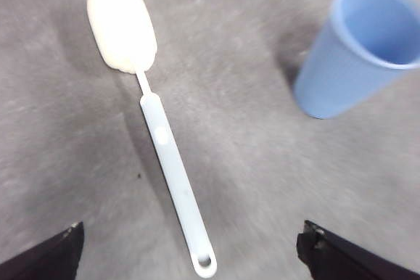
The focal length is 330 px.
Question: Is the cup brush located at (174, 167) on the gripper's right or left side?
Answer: Left

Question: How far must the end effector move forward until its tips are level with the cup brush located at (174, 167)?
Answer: 17.4 cm

